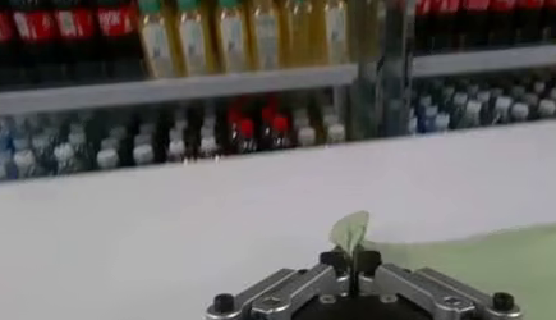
Given the spot at <552, 41> and the desk at <106, 259>, return the one closer to the camera. Answer in a sentence.
Answer: From the camera's viewpoint, the closer of the spot at <552, 41> and the desk at <106, 259> is the desk at <106, 259>.
In terms of distance from the camera, by what margin does the spot at <394, 120> exceed the spot at <127, 256>? Roughly is fine. Answer in a sentence.
Answer: The extra depth of the spot at <394, 120> over the spot at <127, 256> is 56 cm.
The spot at <446, 195> closer than 15 cm to the lens? Reply YES or NO.
Answer: NO
I want the one farther from the camera, the spot at <327, 127> or the spot at <14, 272>. Answer in a sentence.
Answer: Out of the spot at <327, 127> and the spot at <14, 272>, the one further from the camera is the spot at <327, 127>.
How far would I have to move to get from the desk at <106, 259> to the spot at <552, 41> in a straight line? Roughly is fine. Answer in a sentence.
Answer: Going straight from the desk at <106, 259> to the spot at <552, 41> covers 109 cm.
Range to the spot at <99, 151>? Roughly is fine. Answer in a sentence.
Answer: From where the picture was taken, the spot at <99, 151> is about 100 cm away.
